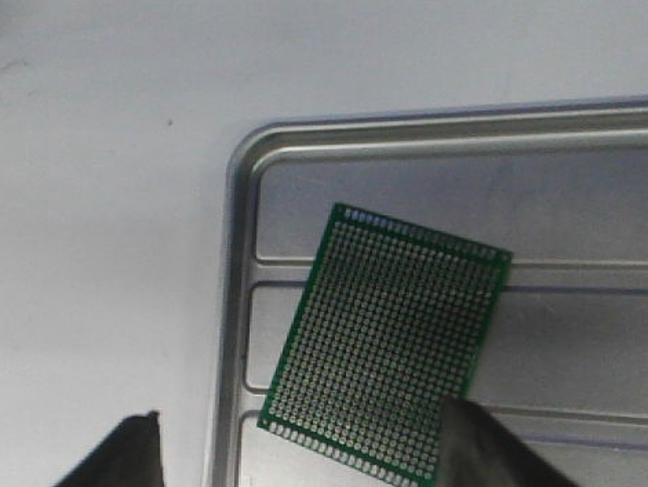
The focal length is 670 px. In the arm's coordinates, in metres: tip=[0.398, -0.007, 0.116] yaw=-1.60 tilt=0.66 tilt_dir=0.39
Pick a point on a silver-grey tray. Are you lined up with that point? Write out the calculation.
Silver-grey tray: pixel (604, 367)
Where the gripper would land, going straight down: (398, 443)
Error right in the image: about 0.061 m
Error up in the image: about 0.021 m
Image right, in the arm's axes = (cos(yaw), sin(yaw)) = (cos(-1.60), sin(-1.60)) = (-0.029, -1.000)
Image up, in the arm's axes = (-sin(yaw), cos(yaw)) = (1.000, -0.029)
Move = error right * image right + error up * image up = 0.061 * (-0.029, -1.000) + 0.021 * (1.000, -0.029) = (0.019, -0.062) m
Target = tip + move = (0.398, -0.007) + (0.019, -0.062) = (0.417, -0.069) m
Length of the move = sqrt(0.019^2 + (-0.062)^2) = 0.065 m
Lined up (within 0.02 m)? 0.065 >= 0.02, so no
